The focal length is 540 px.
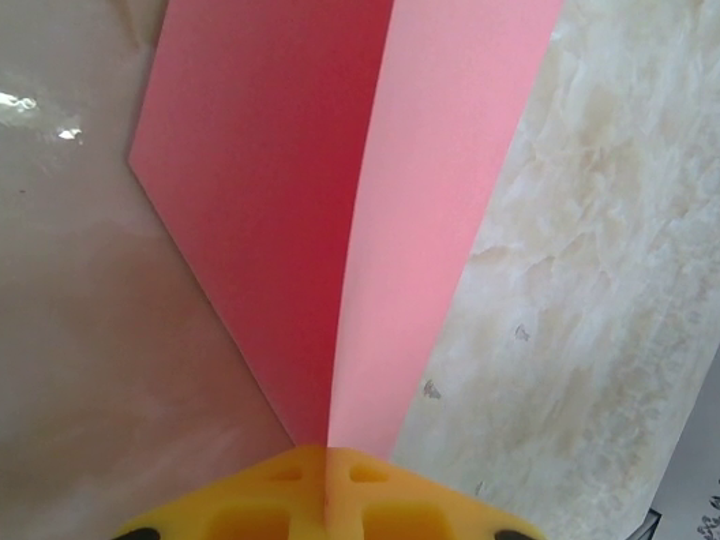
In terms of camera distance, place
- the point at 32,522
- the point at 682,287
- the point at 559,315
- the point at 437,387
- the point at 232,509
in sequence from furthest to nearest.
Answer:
the point at 682,287 > the point at 559,315 > the point at 437,387 > the point at 32,522 > the point at 232,509

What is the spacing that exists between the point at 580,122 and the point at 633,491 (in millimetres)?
411

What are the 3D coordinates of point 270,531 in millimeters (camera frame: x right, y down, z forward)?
(-12, 35, 71)

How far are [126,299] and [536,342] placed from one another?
173 millimetres

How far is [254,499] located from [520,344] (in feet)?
0.52

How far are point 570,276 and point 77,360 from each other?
190 mm

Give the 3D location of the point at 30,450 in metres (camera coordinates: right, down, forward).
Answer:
(-0.056, 0.031, 0.086)

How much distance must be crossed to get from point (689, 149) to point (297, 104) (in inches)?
10.69

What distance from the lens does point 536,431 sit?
9.98 inches

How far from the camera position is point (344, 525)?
6.4 centimetres

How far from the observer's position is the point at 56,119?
2.93 inches

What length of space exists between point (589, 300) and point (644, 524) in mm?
484

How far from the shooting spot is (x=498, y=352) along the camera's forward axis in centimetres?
19.9

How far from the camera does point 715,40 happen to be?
25.6 cm

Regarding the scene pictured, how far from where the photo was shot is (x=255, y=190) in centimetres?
8.1

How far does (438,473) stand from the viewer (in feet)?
0.64

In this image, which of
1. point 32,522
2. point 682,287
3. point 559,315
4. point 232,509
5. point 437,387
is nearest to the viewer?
point 232,509

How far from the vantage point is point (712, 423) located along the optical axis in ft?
1.94

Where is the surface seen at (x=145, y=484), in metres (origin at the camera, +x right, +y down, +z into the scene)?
(-0.044, 0.044, 0.106)

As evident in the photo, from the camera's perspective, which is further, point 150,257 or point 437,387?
point 437,387

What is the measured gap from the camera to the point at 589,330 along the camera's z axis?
0.26 meters

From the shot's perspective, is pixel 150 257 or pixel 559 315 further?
pixel 559 315

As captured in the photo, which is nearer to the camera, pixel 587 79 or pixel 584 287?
pixel 587 79
